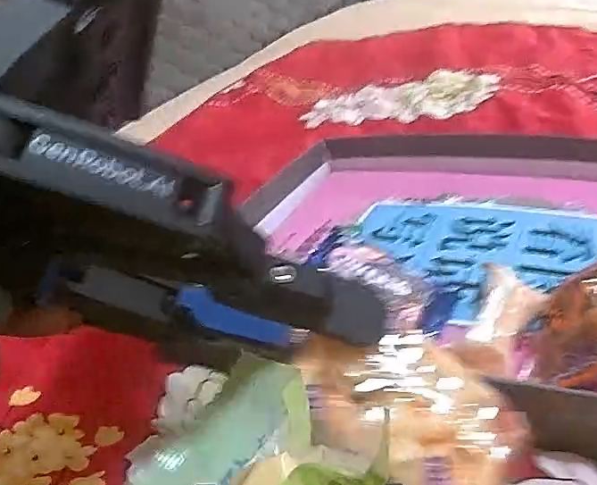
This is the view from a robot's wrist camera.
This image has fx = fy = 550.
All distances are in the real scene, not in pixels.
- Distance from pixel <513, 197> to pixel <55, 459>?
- 314 mm.
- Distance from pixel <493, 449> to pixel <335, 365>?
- 54 mm.
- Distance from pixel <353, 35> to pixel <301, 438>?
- 849 mm.
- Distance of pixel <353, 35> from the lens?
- 870 mm.
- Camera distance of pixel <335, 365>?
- 165 mm.
